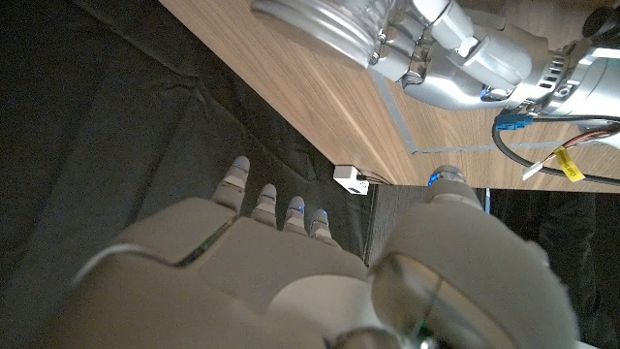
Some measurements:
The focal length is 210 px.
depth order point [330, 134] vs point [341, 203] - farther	Point [341, 203].
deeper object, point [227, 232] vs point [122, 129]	Point [122, 129].
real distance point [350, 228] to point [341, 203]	9.7 centimeters.
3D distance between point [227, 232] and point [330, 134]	50.3 centimeters.
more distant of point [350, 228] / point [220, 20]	Point [350, 228].
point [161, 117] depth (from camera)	32.0 centimeters.
